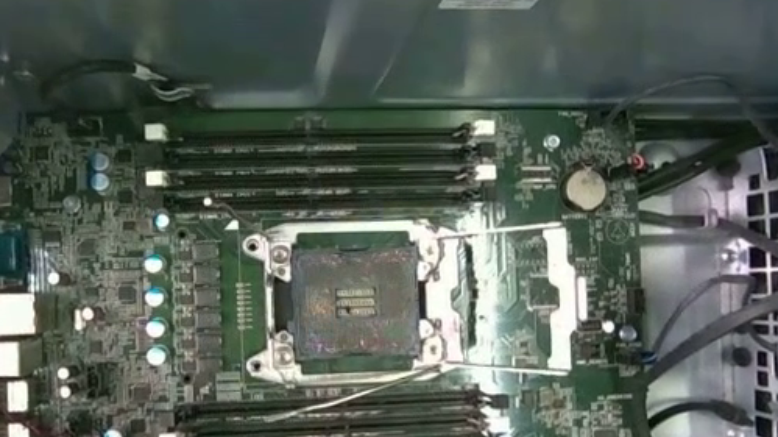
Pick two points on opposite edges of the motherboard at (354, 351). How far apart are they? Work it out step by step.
True size ≈ 28.3 cm
Opposite edges: (43, 349), (643, 354)
Apparent size = √((643 − 43)² + (354 − 349)²) = 600 px
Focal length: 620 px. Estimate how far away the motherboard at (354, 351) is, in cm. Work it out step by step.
Distance = focal length × true size ÷ apparent size = 620 × 28.3 ÷ 600 = 29.2 cm
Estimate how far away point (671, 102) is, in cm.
29.7
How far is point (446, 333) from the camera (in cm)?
28.5
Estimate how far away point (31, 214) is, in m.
0.278
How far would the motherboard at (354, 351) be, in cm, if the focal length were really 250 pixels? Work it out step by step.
Distance = focal length × true size ÷ apparent size = 250 × 28.3 ÷ 600 = 11.8 cm
